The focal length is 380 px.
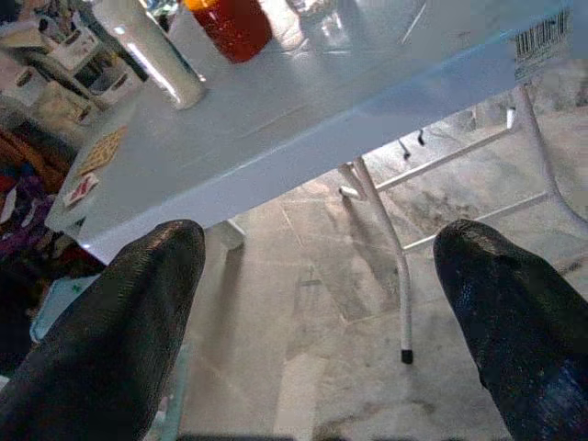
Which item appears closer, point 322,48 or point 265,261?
point 322,48

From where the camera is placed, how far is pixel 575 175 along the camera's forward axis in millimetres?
829

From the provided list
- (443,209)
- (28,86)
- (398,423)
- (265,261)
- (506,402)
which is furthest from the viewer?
(28,86)

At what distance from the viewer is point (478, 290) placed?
77mm

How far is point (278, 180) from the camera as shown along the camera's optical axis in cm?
27.6

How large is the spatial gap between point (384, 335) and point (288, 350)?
0.252 metres

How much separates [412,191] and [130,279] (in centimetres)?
101.0

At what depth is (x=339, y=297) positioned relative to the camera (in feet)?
3.111

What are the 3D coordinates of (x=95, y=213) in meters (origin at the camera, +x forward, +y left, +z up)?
(0.349, 0.191, 0.008)

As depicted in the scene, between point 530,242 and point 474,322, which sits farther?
point 530,242

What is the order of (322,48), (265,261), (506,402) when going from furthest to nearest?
(265,261)
(322,48)
(506,402)

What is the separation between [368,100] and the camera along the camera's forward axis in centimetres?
23.8

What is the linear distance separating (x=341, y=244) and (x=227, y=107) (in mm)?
738

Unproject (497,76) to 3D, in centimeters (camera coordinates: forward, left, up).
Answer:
(22.9, -12.9, 9.2)

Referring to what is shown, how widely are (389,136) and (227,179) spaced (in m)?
0.121

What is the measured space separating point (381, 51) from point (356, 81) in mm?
32

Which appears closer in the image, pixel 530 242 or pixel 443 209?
pixel 530 242

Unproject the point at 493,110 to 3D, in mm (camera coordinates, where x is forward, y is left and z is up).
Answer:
(1021, -562, 313)

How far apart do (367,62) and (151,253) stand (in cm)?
24.1

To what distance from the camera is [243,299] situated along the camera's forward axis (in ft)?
3.594

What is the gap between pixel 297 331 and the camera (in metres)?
0.954

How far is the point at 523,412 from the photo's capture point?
65 mm

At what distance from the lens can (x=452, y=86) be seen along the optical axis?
0.763 ft
